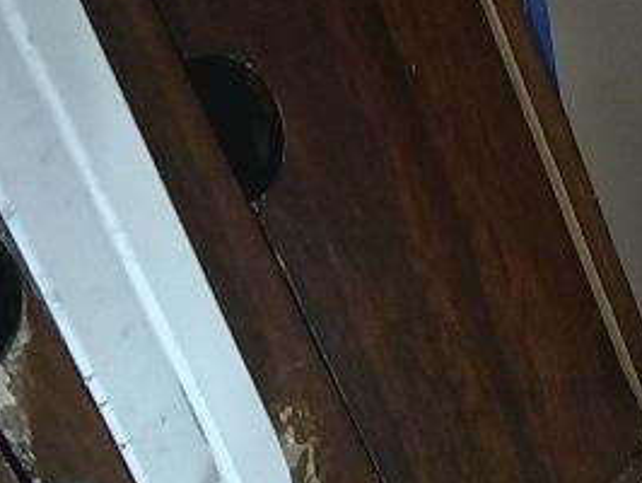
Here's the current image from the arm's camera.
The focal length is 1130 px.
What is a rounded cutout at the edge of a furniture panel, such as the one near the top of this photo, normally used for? It normally serves as a finger grip for pulling the panel open.
What distance is point (114, 336) from the camera at in centimetres? 24.3 centimeters
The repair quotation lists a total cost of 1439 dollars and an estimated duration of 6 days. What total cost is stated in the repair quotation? The stated total cost is 1439 dollars.
What's the 3D distance the point @ (66, 245) to point (194, 49) in centimetres? 6.2 centimeters
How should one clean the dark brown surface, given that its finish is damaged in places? It should be wiped gently with a soft, barely damp cloth so that the damaged areas do not worsen.
Could you estimate how far the point @ (66, 245) is from the camera in centimetres? 23.7 centimeters
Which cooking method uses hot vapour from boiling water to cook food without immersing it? Steaming.
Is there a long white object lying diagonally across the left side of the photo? Yes, there is.
